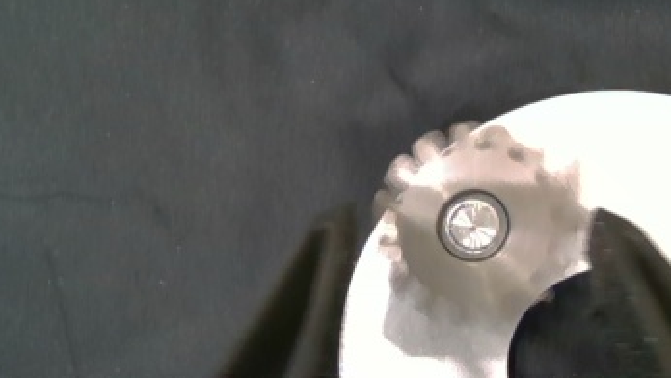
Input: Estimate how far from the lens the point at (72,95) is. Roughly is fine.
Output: 17 centimetres
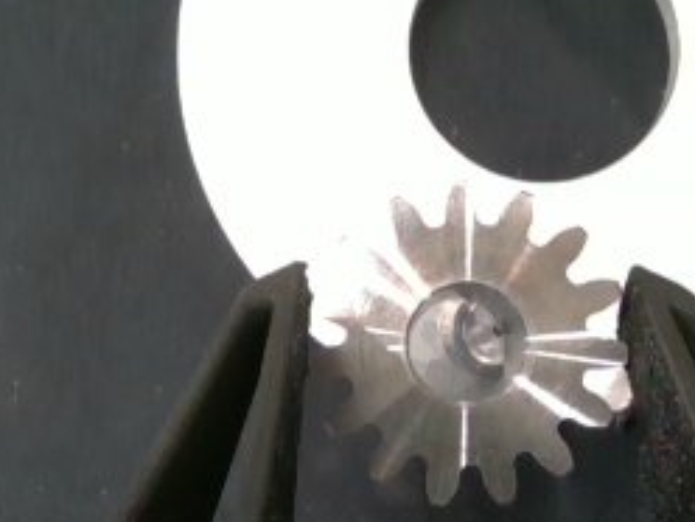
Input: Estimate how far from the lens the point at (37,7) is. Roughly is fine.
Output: 18 centimetres
